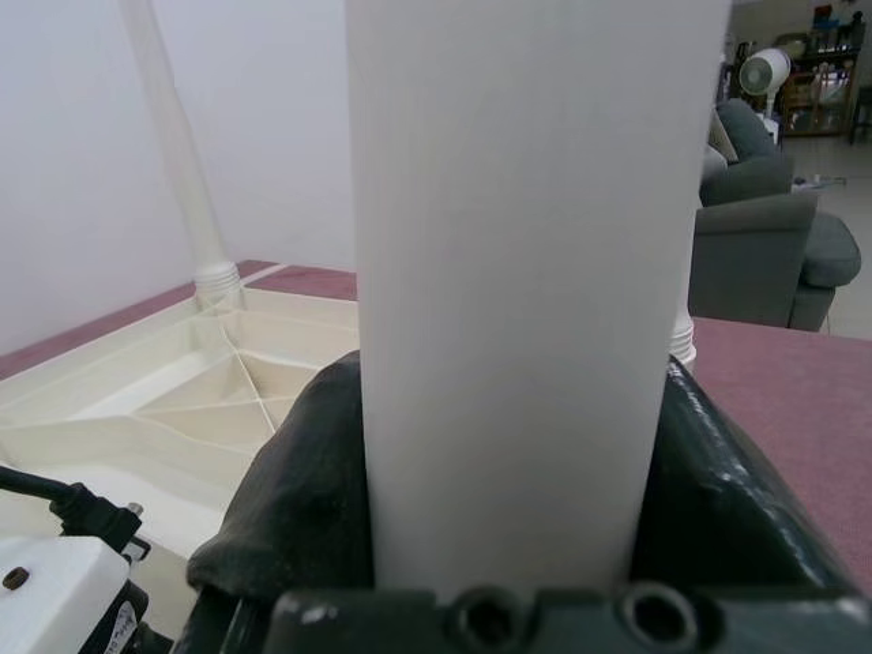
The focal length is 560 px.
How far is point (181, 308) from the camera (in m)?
0.60
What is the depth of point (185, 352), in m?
0.55
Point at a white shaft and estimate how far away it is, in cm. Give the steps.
Location: (527, 136)
Edges: (360, 298), (676, 298)
Size in pixels = 676 - 360 = 316 px
True size: about 3.3 cm
Distance = focal length * true size / size in pixels = 560 * 3.3 / 316 = 5.8 cm
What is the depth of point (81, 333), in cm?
66.5
